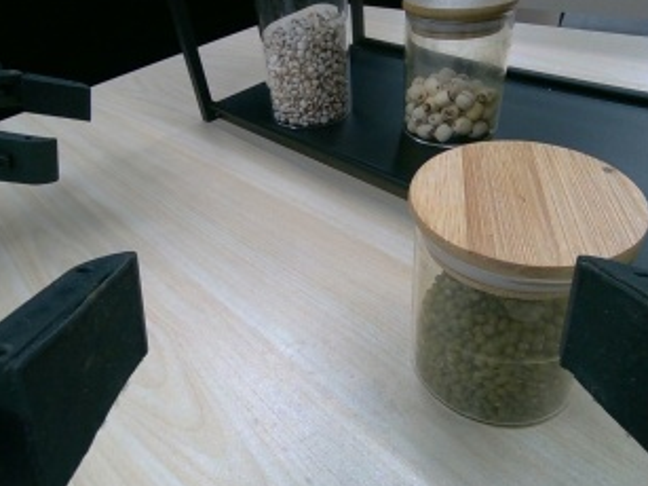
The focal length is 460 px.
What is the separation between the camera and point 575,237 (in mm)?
110

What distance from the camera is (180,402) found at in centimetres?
17.1

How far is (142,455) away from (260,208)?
0.488 feet

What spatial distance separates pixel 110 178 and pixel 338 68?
175 millimetres

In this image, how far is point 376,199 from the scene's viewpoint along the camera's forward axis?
26.4 cm

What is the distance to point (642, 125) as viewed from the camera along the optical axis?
0.936 ft

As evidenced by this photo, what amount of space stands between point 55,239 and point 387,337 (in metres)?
0.201

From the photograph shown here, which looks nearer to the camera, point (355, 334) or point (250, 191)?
point (355, 334)

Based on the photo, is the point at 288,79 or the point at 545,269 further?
the point at 288,79

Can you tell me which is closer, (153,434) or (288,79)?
(153,434)

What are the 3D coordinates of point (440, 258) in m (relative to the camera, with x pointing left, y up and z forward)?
(-0.030, -0.004, 0.120)

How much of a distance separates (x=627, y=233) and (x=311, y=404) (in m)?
0.111

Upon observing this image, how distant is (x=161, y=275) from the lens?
230 millimetres

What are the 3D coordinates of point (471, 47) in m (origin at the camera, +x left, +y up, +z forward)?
(-0.085, 0.113, 0.266)

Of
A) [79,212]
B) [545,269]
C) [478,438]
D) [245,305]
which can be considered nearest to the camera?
[545,269]

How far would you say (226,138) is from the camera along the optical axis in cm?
34.6

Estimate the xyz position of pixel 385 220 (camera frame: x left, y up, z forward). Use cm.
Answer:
(-3.3, 1.2, 24.8)

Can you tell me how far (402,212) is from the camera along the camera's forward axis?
0.830 ft

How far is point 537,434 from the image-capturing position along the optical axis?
15.0 cm

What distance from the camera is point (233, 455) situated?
152mm

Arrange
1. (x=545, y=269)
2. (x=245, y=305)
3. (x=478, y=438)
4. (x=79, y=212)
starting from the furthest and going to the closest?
1. (x=79, y=212)
2. (x=245, y=305)
3. (x=478, y=438)
4. (x=545, y=269)

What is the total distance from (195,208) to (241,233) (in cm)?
4.4

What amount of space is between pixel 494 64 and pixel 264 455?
244mm
